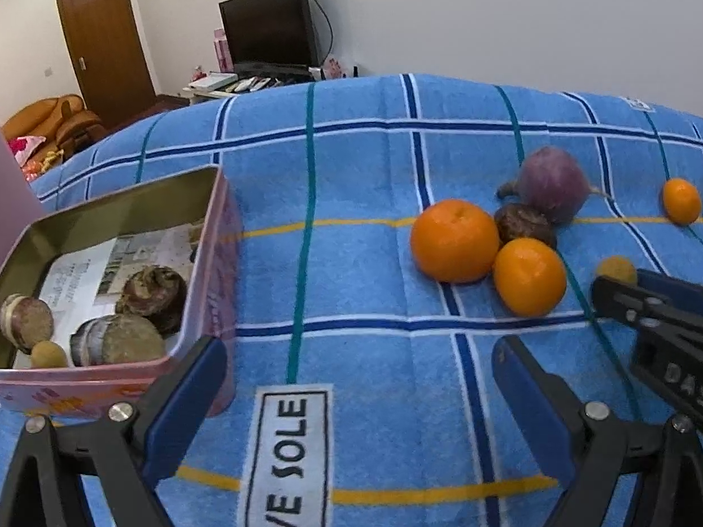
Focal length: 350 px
Q1. What is the distance between the pink tin box at pixel <187, 197> and the small orange at pixel <453, 235>, measured point to point in inches? Just the number.
A1. 7.2

Q2. For my lab report, what is the width of the small orange at pixel <453, 235> in inches? Just the number.
A2. 1.9

Q3. Say the depth of the small orange at pixel <453, 235>. (Unit: inches) Just the number.
A3. 6.6

Q4. The small yellow-green fruit at pixel <616, 266> and the pink tin box at pixel <187, 197>: which is further from the camera?
A4. pink tin box

